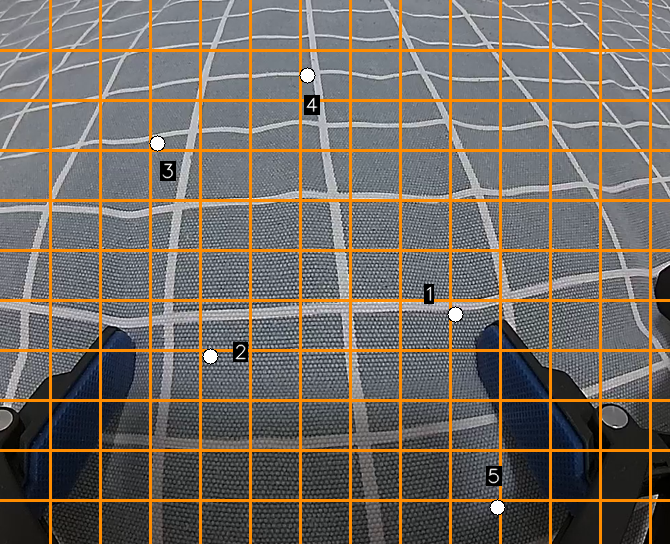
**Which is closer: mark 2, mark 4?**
Mark 2 is closest.

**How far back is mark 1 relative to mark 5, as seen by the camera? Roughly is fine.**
About 3 cm further away.

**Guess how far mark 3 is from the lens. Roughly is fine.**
Approximately 14 cm.

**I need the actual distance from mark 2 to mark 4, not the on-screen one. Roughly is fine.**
Straight line: 12 cm.

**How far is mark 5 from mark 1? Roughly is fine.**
Roughly 5 cm.

